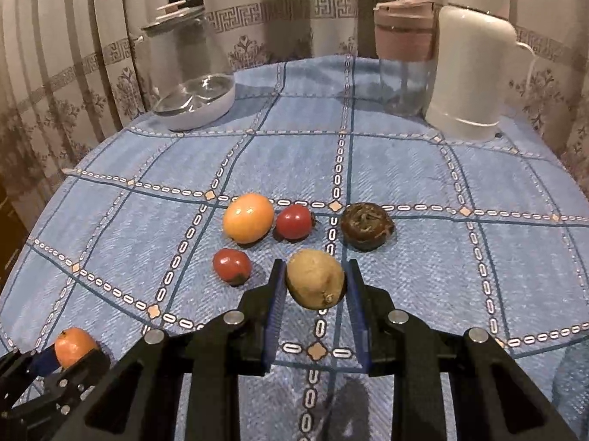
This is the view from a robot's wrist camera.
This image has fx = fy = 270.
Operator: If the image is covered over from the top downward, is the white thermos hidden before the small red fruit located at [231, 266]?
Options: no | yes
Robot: yes
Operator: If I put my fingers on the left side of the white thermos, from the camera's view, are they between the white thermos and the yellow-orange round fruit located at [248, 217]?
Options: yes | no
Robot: yes
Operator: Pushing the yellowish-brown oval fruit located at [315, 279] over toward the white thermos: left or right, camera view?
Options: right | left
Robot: right
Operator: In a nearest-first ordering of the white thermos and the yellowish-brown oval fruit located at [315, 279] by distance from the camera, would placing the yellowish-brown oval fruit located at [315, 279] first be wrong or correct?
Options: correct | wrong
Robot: correct
